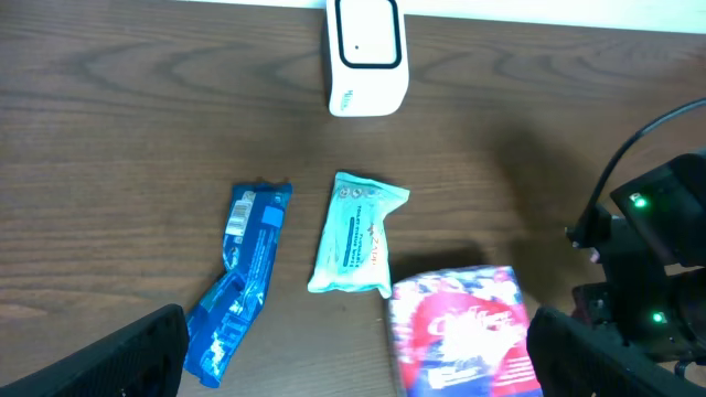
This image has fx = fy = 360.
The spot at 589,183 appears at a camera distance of 49.5 centimeters.
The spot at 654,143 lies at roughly 55.5 centimeters from the camera.
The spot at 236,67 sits 42.3 centimeters from the camera.
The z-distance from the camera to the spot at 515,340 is 33.3 centimeters.
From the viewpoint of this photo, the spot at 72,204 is 33.5 centimeters away.
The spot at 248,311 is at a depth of 31.8 centimeters.
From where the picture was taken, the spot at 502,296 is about 34.1 centimeters away.
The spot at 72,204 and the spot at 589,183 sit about 61.6 centimeters from each other.
